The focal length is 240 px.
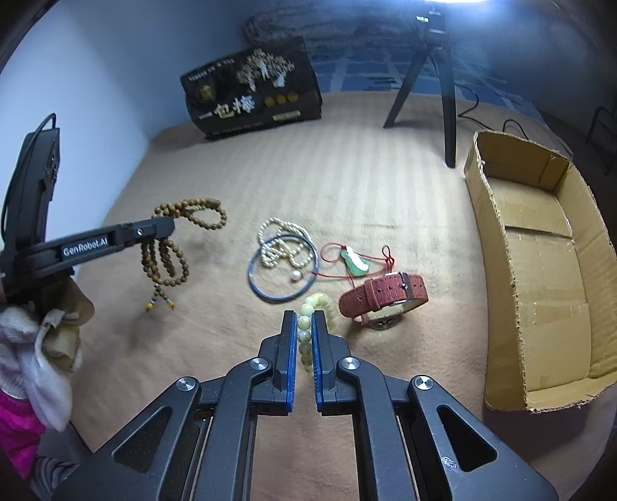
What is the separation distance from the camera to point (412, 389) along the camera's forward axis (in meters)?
0.06

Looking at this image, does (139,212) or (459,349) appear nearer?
(459,349)

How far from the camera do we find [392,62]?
1.675ft

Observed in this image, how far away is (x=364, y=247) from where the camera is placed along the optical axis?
8.61 inches

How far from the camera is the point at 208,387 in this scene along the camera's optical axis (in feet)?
0.23

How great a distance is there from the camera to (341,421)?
0.15 m

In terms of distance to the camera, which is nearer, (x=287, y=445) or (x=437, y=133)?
(x=287, y=445)

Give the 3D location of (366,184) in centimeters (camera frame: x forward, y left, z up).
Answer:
(25.8, -7.2, 8.2)

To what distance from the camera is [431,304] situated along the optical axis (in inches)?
6.90

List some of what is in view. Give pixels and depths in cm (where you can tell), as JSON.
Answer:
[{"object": "tripod", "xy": [448, 96], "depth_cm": 19.7}, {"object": "open cardboard box", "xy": [540, 270]}, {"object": "red-strapped watch", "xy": [386, 295], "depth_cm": 13.8}, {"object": "blue bangle", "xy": [284, 270]}, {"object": "pearl necklace", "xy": [284, 247]}, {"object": "pale green bead bracelet", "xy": [314, 305]}]

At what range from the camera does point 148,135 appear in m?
0.48

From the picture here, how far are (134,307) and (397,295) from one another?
0.31 meters

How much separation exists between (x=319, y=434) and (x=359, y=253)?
0.16 metres

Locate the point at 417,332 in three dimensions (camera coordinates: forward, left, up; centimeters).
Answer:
(16.8, -9.1, -6.2)

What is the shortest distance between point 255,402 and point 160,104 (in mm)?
752

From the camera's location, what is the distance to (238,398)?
6.1cm

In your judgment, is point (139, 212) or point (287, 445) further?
point (139, 212)

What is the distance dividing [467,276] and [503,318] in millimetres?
65
